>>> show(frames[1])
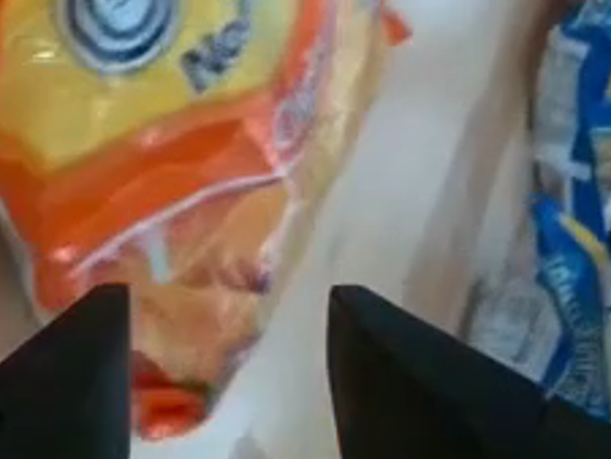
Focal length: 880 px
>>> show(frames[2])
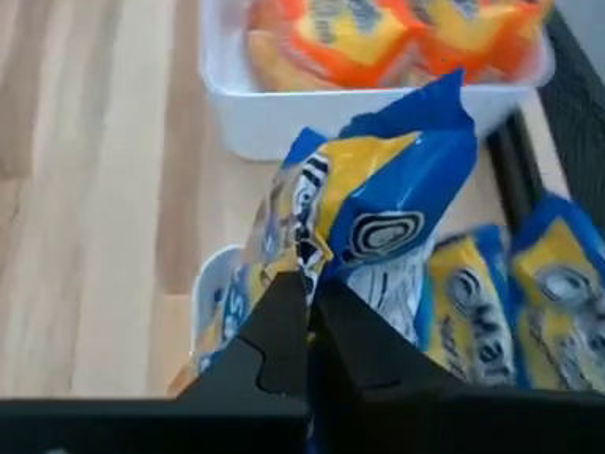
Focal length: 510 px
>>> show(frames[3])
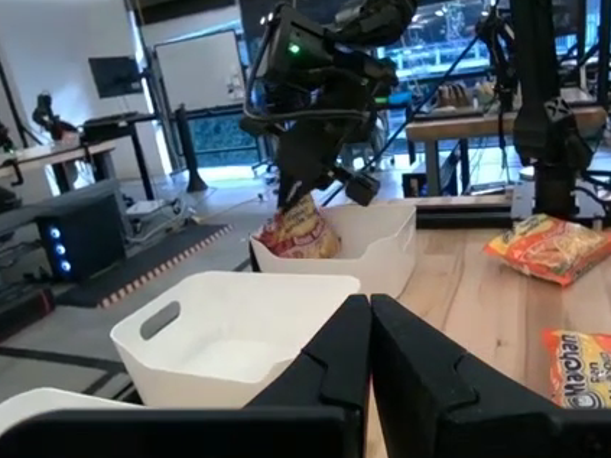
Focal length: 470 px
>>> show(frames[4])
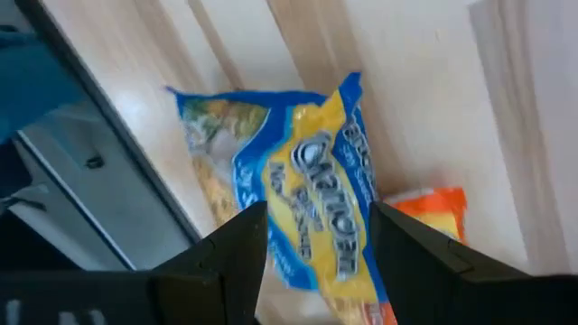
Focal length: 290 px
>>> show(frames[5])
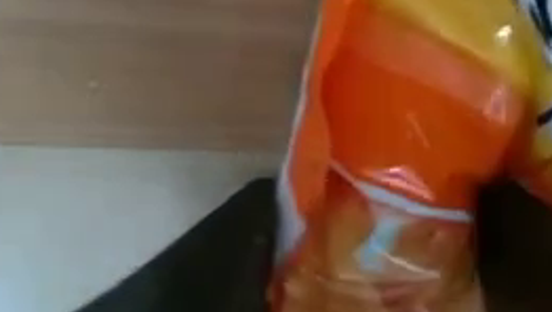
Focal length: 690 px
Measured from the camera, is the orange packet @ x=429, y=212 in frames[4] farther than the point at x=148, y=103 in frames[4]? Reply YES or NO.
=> NO
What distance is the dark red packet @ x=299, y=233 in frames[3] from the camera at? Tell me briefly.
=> About 615 millimeters.
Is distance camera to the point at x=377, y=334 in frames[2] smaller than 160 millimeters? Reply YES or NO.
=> YES
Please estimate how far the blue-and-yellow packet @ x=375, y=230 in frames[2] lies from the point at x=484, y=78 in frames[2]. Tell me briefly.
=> Just about 238 millimeters.
